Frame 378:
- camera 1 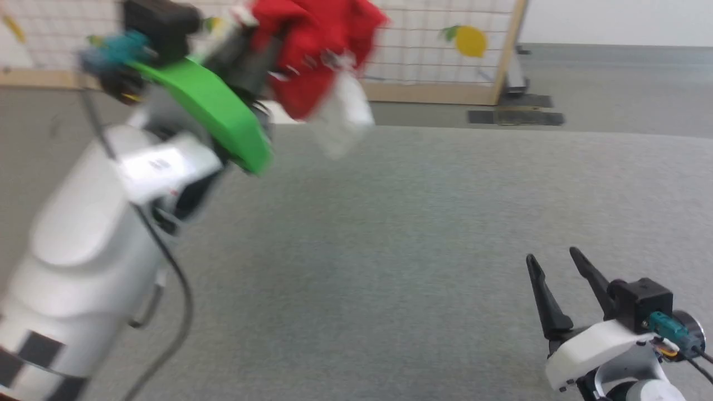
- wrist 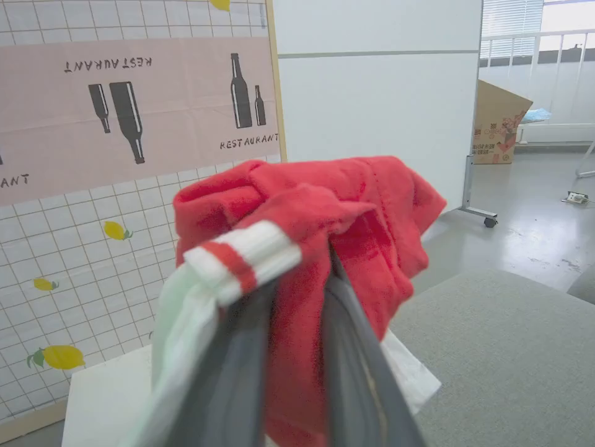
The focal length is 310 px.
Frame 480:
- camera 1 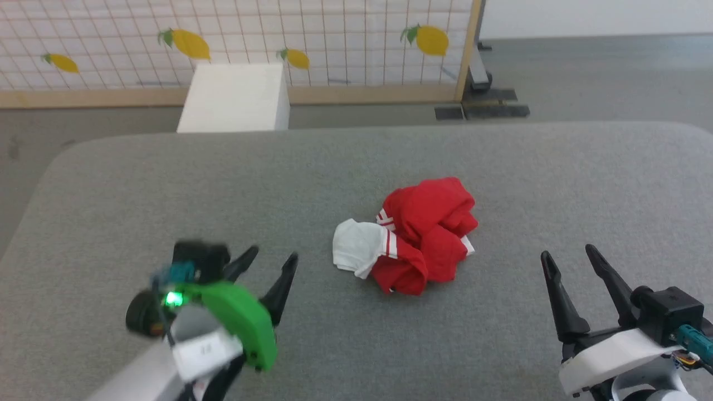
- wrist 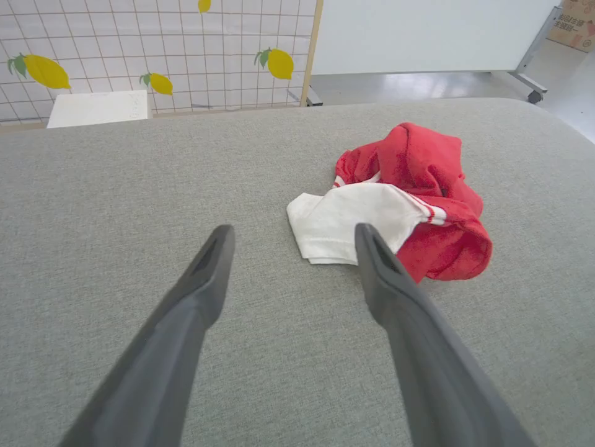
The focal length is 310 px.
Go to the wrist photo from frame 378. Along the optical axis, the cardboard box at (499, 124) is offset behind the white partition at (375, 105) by 109.8 centimeters.
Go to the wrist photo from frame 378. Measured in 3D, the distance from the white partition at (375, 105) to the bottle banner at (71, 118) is 98.0 centimeters.
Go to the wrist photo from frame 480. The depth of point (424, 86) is 133.6 centimeters.
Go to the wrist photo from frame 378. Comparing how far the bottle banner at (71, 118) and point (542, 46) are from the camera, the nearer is the bottle banner at (71, 118).
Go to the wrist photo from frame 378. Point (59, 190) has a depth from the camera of 64.1 centimeters.
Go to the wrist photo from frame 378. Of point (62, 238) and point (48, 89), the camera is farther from point (62, 238).
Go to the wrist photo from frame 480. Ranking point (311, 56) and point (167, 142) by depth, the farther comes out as point (311, 56).
